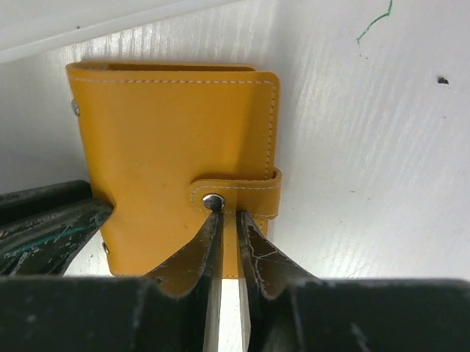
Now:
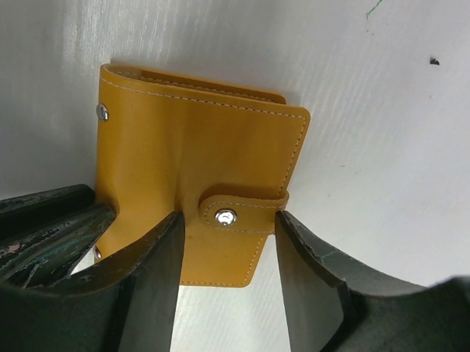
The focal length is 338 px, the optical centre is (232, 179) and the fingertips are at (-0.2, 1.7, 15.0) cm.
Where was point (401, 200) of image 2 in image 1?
[427, 228]
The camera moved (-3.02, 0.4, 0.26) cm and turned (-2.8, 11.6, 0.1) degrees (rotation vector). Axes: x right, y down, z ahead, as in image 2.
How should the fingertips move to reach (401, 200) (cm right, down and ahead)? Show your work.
Match in image 1: (427, 228)
Lens distortion: small
Without the rotation = (427, 228) rotated by (2.8, -11.6, -0.1) degrees = (344, 207)
Parallax in x = 344 - 401 = -57 px
Pixels from centre = 344 - 232 = 112 px
Depth = (focal length * move right - pixels from centre * move ahead) / parallax = (338 * (-3.02) - 112 * 0.26) / (-57) = (-1020.76 - 29.12) / (-57) = -1049.88 / (-57) = 18.4 cm
Right of the camera = (x - centre x) * depth / focal length = (401 - 232) * 18.4 / 338 = 9.2 cm
Down from the camera = (y - centre y) * depth / focal length = (200 - 179) * 18.4 / 338 = 1.1 cm
From the fingertips = (right, down, depth) - fingertips = (9.2, 1.1, 18.4) - (-0.2, 1.7, 15.0) = (9.4, -0.6, 3.4) cm
Is that point where the fingertips would close? no
